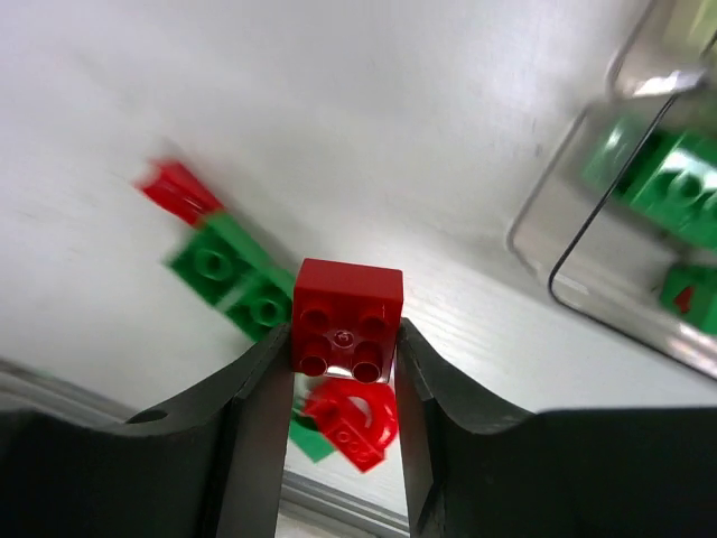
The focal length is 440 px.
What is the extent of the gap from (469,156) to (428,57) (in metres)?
0.045

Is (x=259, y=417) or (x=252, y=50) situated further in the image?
(x=252, y=50)

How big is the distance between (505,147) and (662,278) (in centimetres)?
9.9

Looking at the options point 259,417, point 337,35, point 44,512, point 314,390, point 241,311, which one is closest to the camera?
point 44,512

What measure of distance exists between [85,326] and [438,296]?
7.38 inches

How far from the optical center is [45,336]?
23.9 cm

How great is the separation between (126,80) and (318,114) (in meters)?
0.087

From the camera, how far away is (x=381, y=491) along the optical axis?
0.260 m

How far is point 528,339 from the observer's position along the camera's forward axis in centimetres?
22.2

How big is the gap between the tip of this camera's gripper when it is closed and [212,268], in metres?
0.081

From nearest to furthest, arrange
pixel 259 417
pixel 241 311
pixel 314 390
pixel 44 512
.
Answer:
pixel 44 512, pixel 259 417, pixel 241 311, pixel 314 390

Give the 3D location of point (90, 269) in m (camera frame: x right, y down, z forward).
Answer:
(-0.138, -0.001, 0.224)

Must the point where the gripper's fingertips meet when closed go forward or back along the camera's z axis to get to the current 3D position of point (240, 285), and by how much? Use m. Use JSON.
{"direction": "forward", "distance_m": 0.050}

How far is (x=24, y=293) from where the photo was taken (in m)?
0.231

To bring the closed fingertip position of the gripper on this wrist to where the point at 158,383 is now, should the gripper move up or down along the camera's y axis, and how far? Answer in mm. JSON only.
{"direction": "down", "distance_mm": 43}

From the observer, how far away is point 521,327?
22.0 cm

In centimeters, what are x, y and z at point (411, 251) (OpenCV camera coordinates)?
(2.4, -1.0, 21.1)

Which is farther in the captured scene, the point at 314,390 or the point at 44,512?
the point at 314,390

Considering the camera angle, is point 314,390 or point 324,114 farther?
point 314,390

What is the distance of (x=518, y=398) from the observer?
233 mm

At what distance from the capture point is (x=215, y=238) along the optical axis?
0.196 m

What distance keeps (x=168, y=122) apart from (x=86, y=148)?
43mm

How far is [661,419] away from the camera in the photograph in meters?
0.033

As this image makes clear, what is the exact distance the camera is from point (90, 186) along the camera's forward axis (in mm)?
210

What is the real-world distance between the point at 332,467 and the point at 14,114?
24.1 centimetres

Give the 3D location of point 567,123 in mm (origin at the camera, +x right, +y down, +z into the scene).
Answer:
(88, -64, 188)

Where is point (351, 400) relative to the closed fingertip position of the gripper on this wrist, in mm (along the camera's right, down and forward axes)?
(0, 47, 79)
